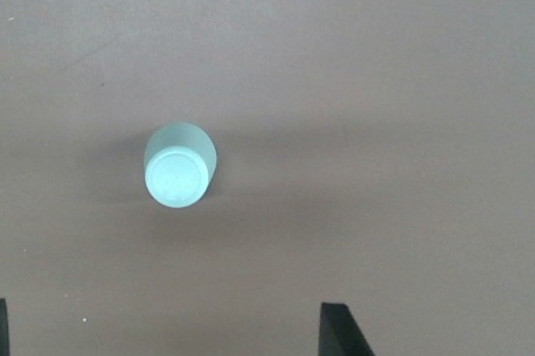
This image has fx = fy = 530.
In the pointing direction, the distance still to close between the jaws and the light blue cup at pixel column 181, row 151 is 303 mm.
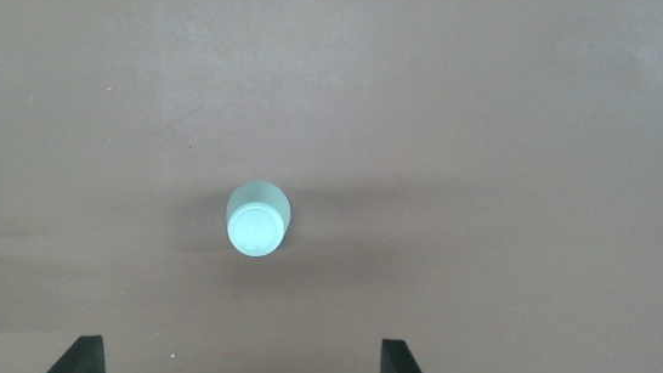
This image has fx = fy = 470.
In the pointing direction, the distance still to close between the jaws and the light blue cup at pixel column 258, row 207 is 303 mm.
